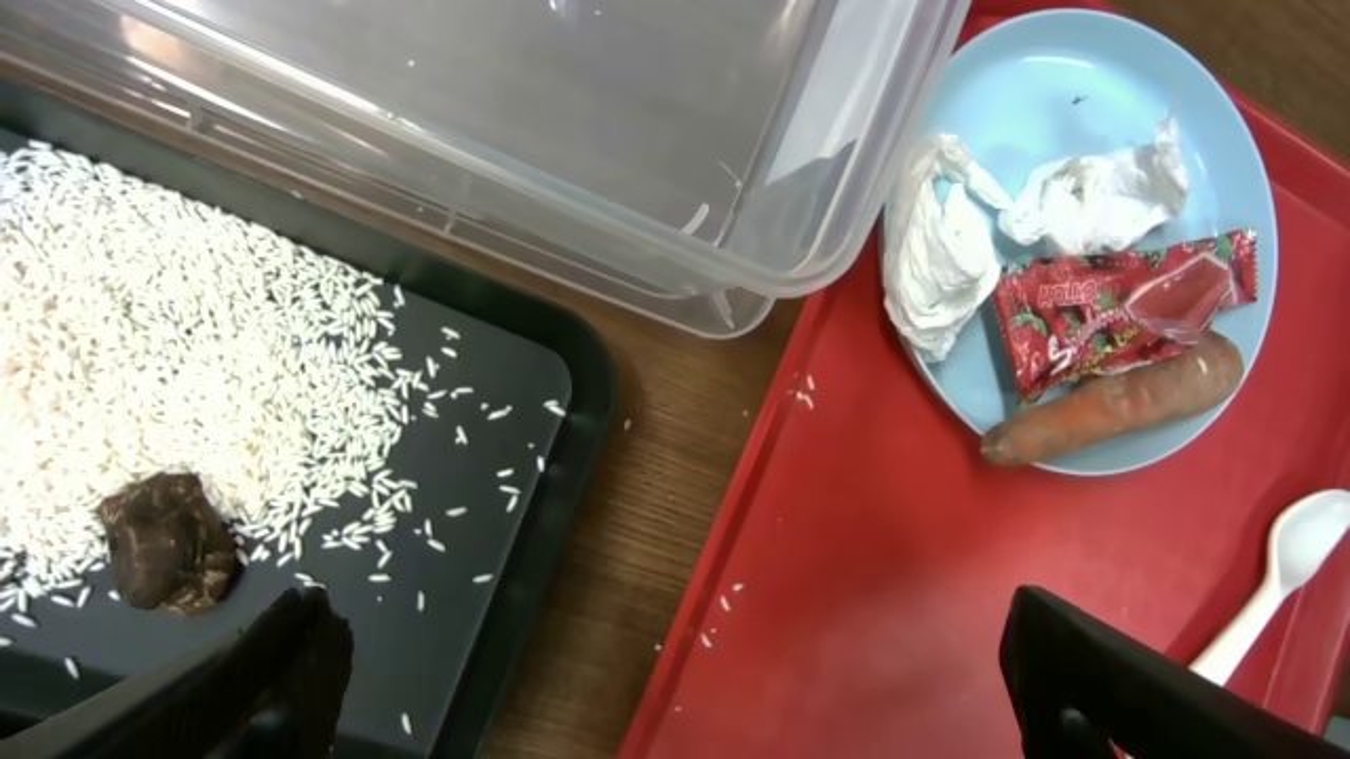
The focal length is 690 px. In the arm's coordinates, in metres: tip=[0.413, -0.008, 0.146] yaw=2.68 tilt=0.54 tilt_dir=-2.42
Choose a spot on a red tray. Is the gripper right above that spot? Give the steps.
Red tray: at (886, 591)
Spot straight below the gripper: (585, 498)
Gap right in the image: about 0.122 m
Gap up in the image: about -0.042 m
Image right, in the arm's axes = (cos(yaw), sin(yaw)) = (cos(2.68), sin(2.68)) = (-0.895, 0.445)
Image up, in the arm's axes = (-sin(yaw), cos(yaw)) = (-0.445, -0.895)
Move = gap right * image right + gap up * image up = 0.122 * (-0.895, 0.445) + (-0.042) * (-0.445, -0.895) = (-0.090, 0.092) m
Goal = tip + move = (0.413, -0.008) + (-0.090, 0.092) = (0.323, 0.084) m
Distance to move = sqrt((-0.090)^2 + 0.092^2) = 0.129 m
Lined up (within 0.02 m)? 0.129 >= 0.02, so no
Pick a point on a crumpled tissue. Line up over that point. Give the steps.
Crumpled tissue: at (939, 211)
Spot straight below the gripper: (585, 498)
Gap right in the image: about 0.121 m
Gap up in the image: about 0.099 m
Image right, in the arm's axes = (cos(yaw), sin(yaw)) = (cos(2.68), sin(2.68)) = (-0.895, 0.445)
Image up, in the arm's axes = (-sin(yaw), cos(yaw)) = (-0.445, -0.895)
Move = gap right * image right + gap up * image up = 0.121 * (-0.895, 0.445) + 0.099 * (-0.445, -0.895) = (-0.152, -0.035) m
Goal = tip + move = (0.413, -0.008) + (-0.152, -0.035) = (0.261, -0.043) m
Distance to move = sqrt((-0.152)^2 + (-0.035)^2) = 0.156 m
Lined up already (within 0.02 m)? 0.156 >= 0.02, so no
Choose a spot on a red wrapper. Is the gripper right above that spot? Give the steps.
Red wrapper: at (1119, 306)
Spot straight below the gripper: (585, 498)
Gap right in the image: about 0.203 m
Gap up in the image: about 0.070 m
Image right, in the arm's axes = (cos(yaw), sin(yaw)) = (cos(2.68), sin(2.68)) = (-0.895, 0.445)
Image up, in the arm's axes = (-sin(yaw), cos(yaw)) = (-0.445, -0.895)
Move = gap right * image right + gap up * image up = 0.203 * (-0.895, 0.445) + 0.070 * (-0.445, -0.895) = (-0.213, 0.028) m
Goal = tip + move = (0.413, -0.008) + (-0.213, 0.028) = (0.200, 0.020) m
Distance to move = sqrt((-0.213)^2 + 0.028^2) = 0.215 m
Lined up (within 0.02 m)? 0.215 >= 0.02, so no
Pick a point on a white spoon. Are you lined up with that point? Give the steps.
White spoon: at (1266, 591)
Spot straight below the gripper: (585, 498)
Gap right in the image: about 0.300 m
Gap up in the image: about -0.049 m
Image right, in the arm's axes = (cos(yaw), sin(yaw)) = (cos(2.68), sin(2.68)) = (-0.895, 0.445)
Image up, in the arm's axes = (-sin(yaw), cos(yaw)) = (-0.445, -0.895)
Move = gap right * image right + gap up * image up = 0.300 * (-0.895, 0.445) + (-0.049) * (-0.445, -0.895) = (-0.247, 0.177) m
Goal = tip + move = (0.413, -0.008) + (-0.247, 0.177) = (0.166, 0.169) m
Distance to move = sqrt((-0.247)^2 + 0.177^2) = 0.304 m
Lined up (within 0.02 m)? 0.304 >= 0.02, so no
